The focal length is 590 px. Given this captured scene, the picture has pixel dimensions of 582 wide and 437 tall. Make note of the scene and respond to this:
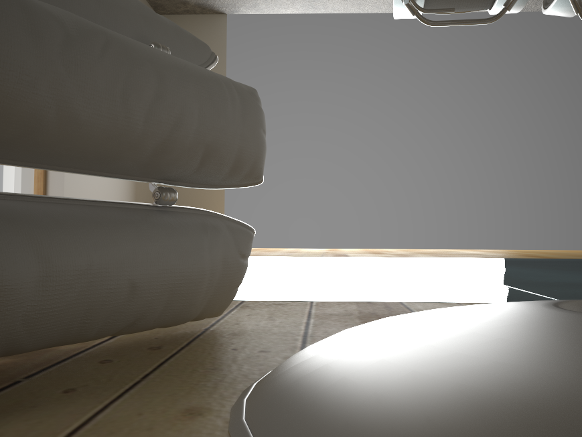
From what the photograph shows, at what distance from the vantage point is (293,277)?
1.68 m

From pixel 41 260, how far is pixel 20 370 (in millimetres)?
113

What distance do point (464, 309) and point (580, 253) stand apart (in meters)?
4.88

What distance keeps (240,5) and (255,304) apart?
5500mm

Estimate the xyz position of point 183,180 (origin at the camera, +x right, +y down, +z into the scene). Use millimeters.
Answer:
(-118, -42, 654)

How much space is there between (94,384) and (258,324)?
33cm

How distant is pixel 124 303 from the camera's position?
1.77 ft

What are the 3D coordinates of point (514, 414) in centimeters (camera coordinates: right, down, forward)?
(9, 8, 24)

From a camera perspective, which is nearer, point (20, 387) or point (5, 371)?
point (20, 387)

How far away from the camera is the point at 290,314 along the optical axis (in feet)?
2.85

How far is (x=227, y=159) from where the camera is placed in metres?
0.64

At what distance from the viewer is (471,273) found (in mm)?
1877

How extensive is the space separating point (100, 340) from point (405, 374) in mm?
442

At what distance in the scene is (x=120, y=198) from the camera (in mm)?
5212

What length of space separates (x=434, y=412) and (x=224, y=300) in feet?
1.51

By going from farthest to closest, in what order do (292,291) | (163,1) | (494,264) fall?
(163,1) → (494,264) → (292,291)

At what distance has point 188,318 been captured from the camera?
641 mm

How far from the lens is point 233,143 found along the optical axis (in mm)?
635

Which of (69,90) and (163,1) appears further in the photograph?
(163,1)

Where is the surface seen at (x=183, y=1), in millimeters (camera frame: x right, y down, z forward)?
(-1070, -2158, 5881)

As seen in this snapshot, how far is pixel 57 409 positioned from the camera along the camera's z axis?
0.39 m

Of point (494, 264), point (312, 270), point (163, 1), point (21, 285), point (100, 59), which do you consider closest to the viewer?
point (21, 285)

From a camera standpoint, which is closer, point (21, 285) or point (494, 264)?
point (21, 285)
